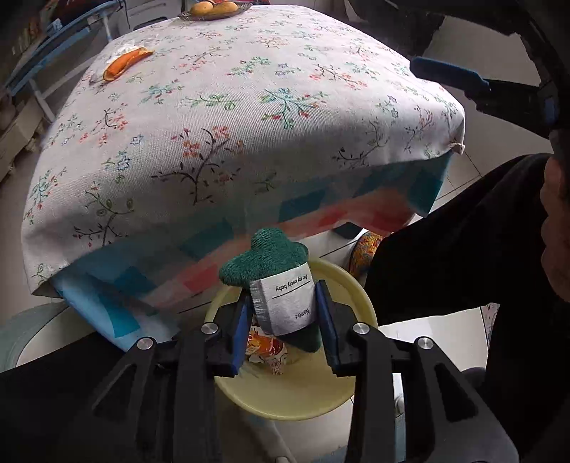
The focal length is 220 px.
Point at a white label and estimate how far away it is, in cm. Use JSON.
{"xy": [286, 302], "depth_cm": 9.7}
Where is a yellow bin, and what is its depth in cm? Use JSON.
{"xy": [285, 402], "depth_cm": 22.6}
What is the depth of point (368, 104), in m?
0.143
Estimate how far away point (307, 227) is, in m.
0.336
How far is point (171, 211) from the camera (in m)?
0.129
